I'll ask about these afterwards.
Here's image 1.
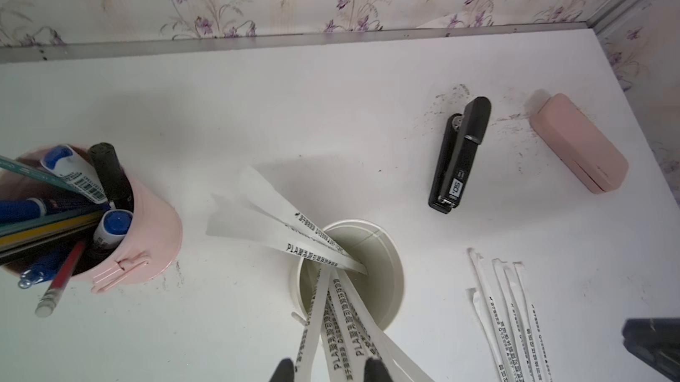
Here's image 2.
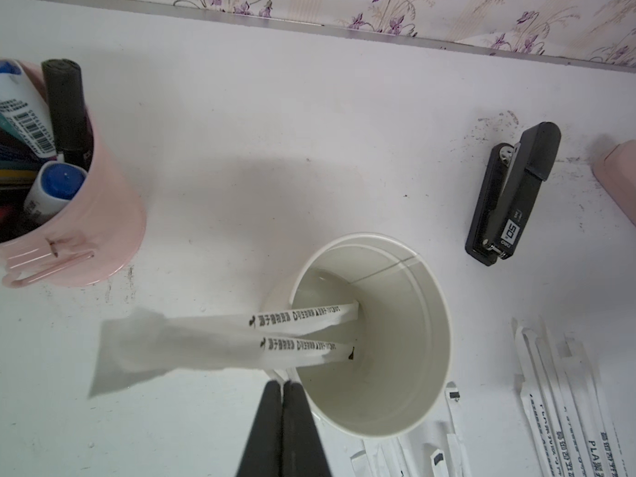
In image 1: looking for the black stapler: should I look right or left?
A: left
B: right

B

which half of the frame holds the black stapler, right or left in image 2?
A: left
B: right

B

